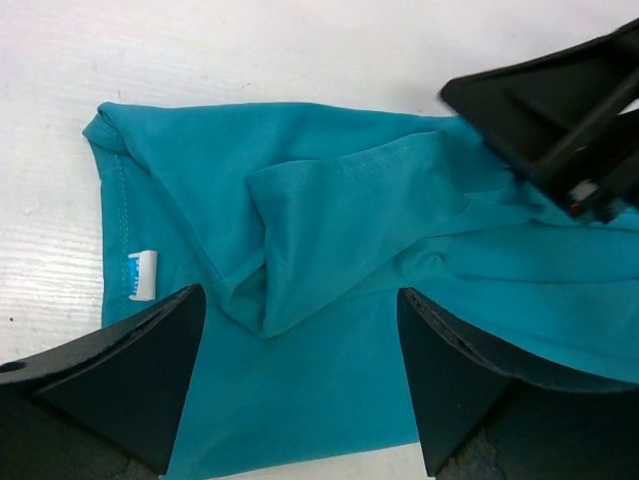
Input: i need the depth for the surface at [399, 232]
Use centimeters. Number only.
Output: 23.7
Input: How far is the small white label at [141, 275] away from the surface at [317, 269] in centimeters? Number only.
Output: 9.4
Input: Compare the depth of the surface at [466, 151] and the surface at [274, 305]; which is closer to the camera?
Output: surface at [274, 305]
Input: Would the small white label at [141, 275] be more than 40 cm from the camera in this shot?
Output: no
